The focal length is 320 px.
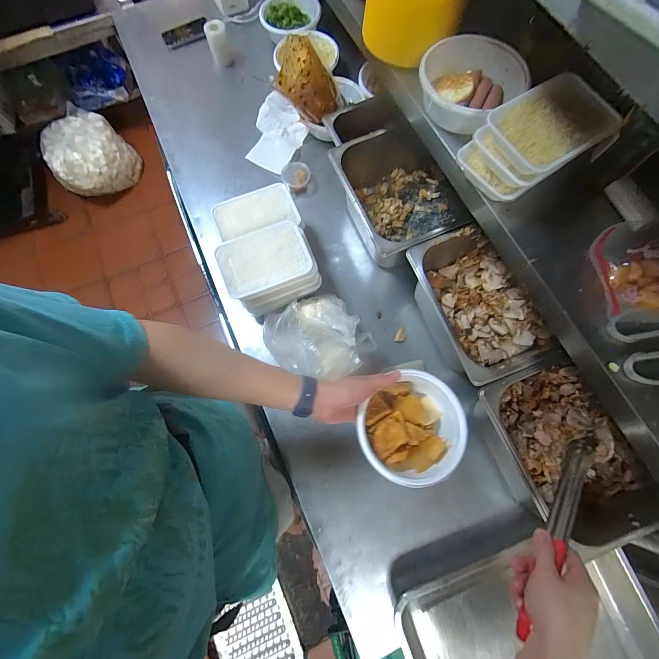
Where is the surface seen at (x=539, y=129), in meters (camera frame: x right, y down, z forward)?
(0.288, -0.274, 0.436)

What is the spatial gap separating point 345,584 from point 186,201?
90.6 centimetres

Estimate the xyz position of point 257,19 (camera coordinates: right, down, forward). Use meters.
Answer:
(-0.227, -0.976, 1.002)

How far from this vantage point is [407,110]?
0.630 metres

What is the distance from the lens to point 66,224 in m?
1.834

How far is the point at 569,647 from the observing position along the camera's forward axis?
0.282m

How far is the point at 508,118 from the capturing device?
443 millimetres

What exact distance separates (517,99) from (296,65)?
572 mm

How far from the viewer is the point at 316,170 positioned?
0.843 metres

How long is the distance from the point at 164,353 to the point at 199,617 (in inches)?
10.34

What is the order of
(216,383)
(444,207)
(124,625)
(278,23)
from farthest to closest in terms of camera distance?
(278,23) > (444,207) > (216,383) > (124,625)

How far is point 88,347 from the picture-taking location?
299 millimetres

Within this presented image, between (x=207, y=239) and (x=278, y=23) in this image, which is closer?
(x=207, y=239)

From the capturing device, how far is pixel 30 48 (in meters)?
1.545

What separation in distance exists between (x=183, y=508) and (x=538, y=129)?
63.0cm

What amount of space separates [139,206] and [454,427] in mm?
2087

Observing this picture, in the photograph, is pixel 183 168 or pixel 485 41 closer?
pixel 485 41

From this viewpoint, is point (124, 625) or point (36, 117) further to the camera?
point (36, 117)

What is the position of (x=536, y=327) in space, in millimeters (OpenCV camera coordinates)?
(391, -3, 603)

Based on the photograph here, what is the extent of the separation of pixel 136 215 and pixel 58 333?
197.8 cm

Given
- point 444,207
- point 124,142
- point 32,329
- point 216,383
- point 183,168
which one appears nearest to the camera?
point 32,329

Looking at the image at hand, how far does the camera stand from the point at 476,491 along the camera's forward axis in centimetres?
59.9

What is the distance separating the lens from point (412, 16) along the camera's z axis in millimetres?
537
